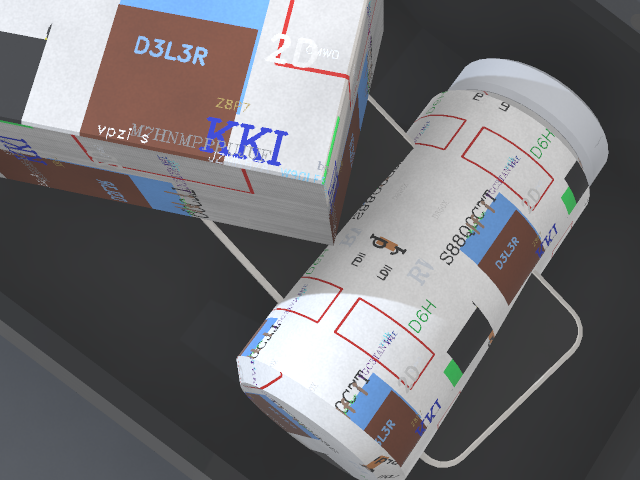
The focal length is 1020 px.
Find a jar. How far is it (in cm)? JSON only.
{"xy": [426, 270], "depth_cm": 31.3}
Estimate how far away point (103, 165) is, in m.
0.293
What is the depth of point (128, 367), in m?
0.355
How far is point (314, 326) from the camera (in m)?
0.310
